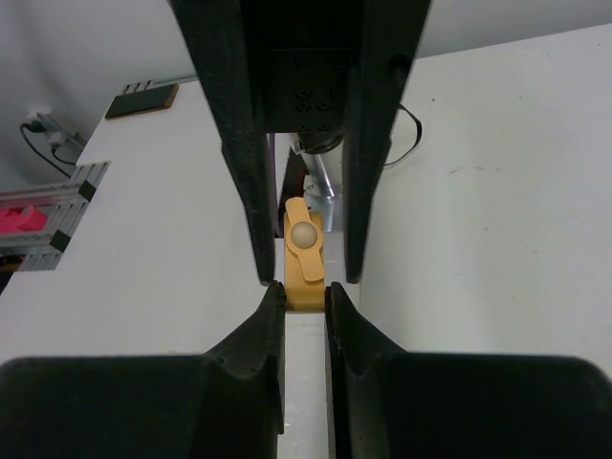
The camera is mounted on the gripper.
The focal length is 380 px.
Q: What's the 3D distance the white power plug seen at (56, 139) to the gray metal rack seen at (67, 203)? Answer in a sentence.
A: From the white power plug seen at (56, 139) to the gray metal rack seen at (67, 203) it is 44.4 cm.
